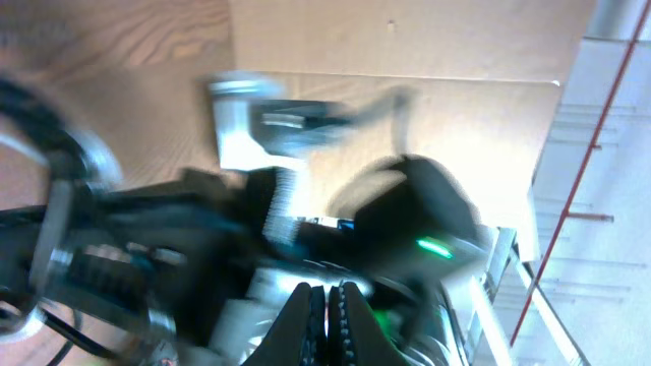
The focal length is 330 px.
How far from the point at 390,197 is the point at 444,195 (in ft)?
0.12

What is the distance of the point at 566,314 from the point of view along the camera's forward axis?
3187mm

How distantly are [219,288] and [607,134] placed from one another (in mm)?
3165

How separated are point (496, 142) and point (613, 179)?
253.0 centimetres

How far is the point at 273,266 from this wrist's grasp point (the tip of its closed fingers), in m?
0.06

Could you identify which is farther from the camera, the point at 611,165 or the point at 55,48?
the point at 611,165

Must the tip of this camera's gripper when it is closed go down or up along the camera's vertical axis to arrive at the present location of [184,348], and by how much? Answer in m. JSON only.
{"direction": "down", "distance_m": 0.039}

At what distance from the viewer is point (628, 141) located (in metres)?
2.45

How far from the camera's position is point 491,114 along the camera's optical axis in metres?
0.80

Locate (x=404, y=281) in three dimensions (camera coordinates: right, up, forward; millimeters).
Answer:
(46, -59, 198)

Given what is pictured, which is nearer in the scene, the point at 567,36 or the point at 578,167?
the point at 567,36

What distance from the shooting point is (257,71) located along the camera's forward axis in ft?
2.65

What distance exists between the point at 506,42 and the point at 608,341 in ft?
13.08

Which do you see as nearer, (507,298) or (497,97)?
(497,97)

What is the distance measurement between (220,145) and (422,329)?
181mm

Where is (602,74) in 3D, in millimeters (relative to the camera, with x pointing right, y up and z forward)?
(1927, 763, 2292)

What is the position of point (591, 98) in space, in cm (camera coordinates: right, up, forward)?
(191.0, 61.9, 236.8)

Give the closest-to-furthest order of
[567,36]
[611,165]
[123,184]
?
[123,184], [567,36], [611,165]

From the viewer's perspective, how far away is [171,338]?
14.4cm

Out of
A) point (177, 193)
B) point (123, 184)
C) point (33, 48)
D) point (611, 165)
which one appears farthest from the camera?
point (611, 165)

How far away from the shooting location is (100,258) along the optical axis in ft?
0.47

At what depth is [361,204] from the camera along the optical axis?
0.19m

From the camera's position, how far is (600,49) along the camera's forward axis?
87.52 inches

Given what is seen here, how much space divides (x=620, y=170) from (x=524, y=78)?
256.3cm

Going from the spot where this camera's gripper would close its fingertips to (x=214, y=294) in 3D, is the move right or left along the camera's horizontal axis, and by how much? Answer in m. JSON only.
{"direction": "left", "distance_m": 0.050}

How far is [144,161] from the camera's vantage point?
0.48 meters

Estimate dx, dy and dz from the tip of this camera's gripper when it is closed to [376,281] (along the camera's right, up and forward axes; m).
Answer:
(0.030, -0.024, 0.100)
